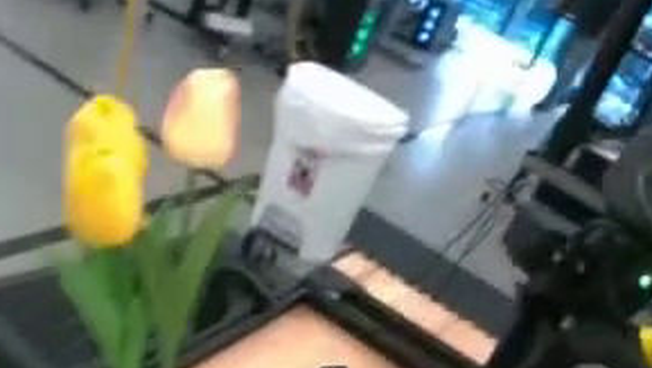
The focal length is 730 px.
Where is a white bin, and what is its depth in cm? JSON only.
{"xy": [337, 136], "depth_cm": 262.7}
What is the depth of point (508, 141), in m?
5.107
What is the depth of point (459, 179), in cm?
433.5
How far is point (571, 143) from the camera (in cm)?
132.8
